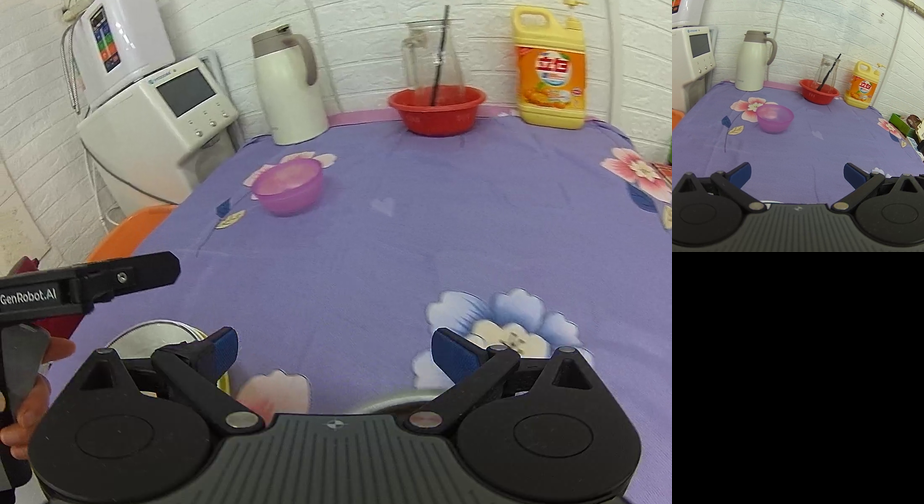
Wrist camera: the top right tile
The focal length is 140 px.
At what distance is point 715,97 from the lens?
462 mm

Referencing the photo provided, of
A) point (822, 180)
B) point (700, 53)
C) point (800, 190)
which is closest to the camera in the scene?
point (800, 190)

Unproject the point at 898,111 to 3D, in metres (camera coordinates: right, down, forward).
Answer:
(0.753, -0.113, 0.895)

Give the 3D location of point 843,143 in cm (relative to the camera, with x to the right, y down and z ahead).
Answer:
(13.1, 5.1, 40.6)

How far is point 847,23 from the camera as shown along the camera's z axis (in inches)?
22.00

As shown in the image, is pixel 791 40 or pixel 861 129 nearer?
pixel 861 129

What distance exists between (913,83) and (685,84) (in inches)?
52.55

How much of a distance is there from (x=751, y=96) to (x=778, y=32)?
0.334m

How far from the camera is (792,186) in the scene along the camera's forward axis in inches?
9.92

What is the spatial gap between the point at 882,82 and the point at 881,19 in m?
0.397

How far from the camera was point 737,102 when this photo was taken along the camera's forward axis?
46.1 centimetres

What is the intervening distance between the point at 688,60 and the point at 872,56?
2.863ft

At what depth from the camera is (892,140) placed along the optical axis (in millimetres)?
497

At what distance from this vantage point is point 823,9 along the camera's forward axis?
51.2 centimetres

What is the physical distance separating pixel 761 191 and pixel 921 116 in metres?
1.413

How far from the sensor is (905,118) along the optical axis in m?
0.880

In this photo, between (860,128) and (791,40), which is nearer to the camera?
(860,128)

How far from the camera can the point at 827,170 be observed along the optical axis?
30.7 cm

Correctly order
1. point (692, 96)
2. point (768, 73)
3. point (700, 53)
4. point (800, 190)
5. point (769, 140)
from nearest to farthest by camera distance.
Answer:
point (800, 190), point (769, 140), point (700, 53), point (692, 96), point (768, 73)

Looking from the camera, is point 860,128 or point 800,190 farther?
point 860,128

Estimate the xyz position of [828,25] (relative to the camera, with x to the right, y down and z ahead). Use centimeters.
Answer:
(14.6, -48.5, 56.4)

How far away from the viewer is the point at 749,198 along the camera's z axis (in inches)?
2.54

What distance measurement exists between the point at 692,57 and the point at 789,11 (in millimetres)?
456
